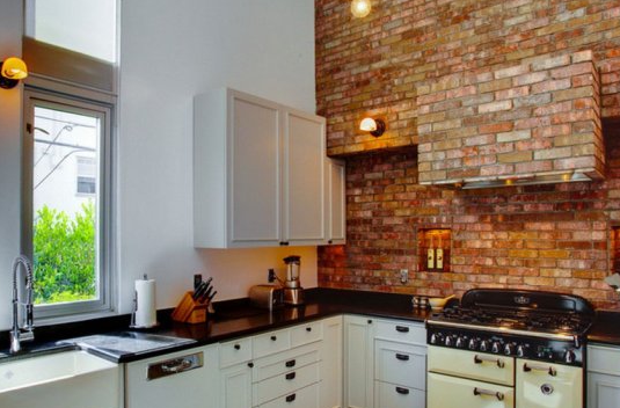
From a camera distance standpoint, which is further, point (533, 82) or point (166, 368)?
point (533, 82)

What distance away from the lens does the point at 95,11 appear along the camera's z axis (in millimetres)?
3174

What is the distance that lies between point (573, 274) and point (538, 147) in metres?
1.01

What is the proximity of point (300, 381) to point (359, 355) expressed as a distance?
1.94ft

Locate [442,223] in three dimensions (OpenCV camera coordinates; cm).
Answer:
(108, 16, 417)

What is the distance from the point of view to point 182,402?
2.66 m

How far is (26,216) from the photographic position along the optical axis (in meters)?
2.75

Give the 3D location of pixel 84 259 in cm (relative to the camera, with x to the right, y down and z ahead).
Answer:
(-144, 35, 304)

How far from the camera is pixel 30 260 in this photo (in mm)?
2740

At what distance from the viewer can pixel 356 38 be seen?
4.64m

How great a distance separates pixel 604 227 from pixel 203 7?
3.28 meters

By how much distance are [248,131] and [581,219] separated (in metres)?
2.43

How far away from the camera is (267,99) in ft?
13.9

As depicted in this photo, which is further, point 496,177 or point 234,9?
point 234,9

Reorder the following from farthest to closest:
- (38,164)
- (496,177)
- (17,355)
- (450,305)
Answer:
1. (450,305)
2. (496,177)
3. (38,164)
4. (17,355)

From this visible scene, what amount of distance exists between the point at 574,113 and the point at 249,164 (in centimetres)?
211

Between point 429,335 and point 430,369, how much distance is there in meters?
0.23

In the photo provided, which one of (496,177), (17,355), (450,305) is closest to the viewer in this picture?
(17,355)

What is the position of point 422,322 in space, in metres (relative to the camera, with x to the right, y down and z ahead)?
(0.80, 0.86, 3.59)

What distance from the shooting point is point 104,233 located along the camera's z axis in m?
3.12

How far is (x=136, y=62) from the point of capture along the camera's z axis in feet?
10.9

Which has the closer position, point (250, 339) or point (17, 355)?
point (17, 355)

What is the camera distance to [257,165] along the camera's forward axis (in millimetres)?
3706
